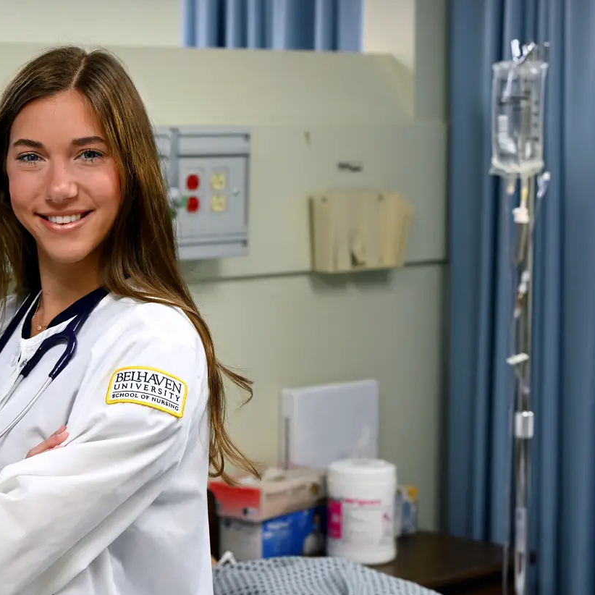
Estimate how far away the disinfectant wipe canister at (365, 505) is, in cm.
291.8
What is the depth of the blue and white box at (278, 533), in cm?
289.6
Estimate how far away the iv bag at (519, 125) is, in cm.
283.4
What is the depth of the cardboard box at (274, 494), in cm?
289.3
